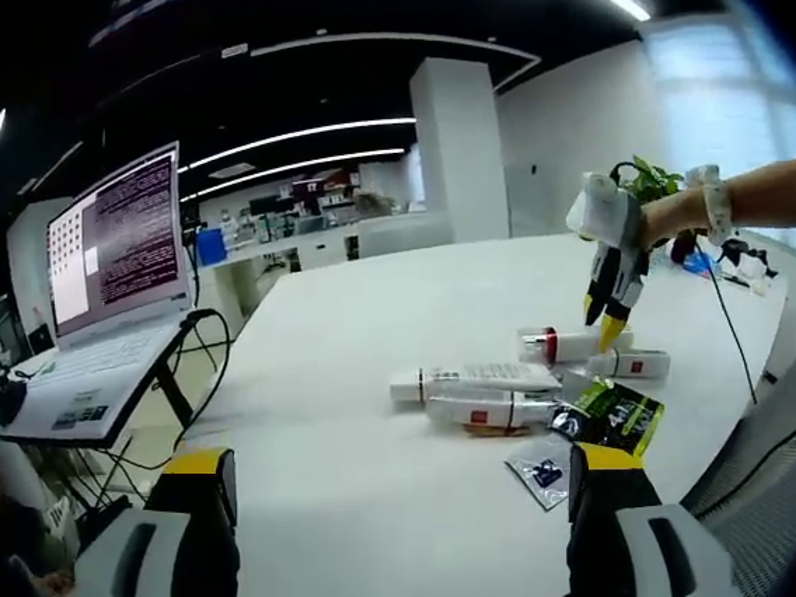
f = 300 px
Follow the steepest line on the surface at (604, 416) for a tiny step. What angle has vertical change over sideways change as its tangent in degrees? 3
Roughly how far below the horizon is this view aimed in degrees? 19
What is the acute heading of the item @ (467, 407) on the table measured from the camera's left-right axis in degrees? 16
